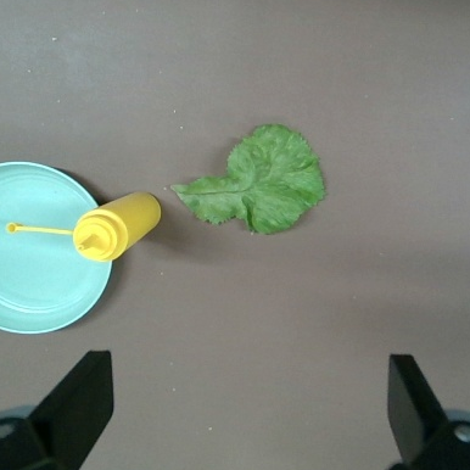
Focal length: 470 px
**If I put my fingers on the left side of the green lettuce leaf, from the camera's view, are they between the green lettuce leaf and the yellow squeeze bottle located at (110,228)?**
Yes.

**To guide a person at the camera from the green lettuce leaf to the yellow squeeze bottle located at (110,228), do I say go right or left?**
Left.

